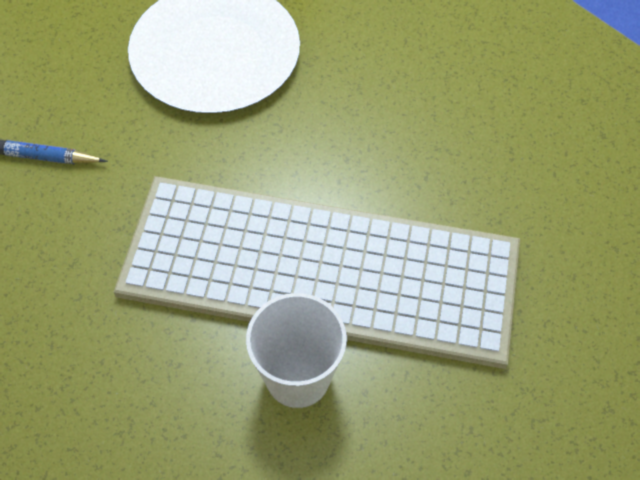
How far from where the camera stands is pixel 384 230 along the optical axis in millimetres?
834

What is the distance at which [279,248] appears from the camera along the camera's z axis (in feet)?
2.70

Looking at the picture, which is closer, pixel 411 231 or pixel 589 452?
pixel 589 452

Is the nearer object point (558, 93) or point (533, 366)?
point (533, 366)

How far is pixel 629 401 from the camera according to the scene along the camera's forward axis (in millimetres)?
769

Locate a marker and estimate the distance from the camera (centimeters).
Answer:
(46,153), 88.1 centimeters

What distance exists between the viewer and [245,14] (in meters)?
0.98

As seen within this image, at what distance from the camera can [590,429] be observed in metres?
0.76

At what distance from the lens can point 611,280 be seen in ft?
2.72

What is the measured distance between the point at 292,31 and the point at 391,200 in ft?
0.76

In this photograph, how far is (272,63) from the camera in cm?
94.6

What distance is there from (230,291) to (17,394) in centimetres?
20.4

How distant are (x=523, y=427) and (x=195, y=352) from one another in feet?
0.96

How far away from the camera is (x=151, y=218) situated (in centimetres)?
84.0

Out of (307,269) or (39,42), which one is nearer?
(307,269)

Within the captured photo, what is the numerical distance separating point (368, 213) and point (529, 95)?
0.773ft

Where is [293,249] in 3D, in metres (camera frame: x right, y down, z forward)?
(-0.025, 0.009, 0.824)

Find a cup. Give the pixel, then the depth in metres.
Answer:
(296, 347), 0.785 metres

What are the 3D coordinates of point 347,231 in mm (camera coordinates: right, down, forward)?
(26, -8, 837)
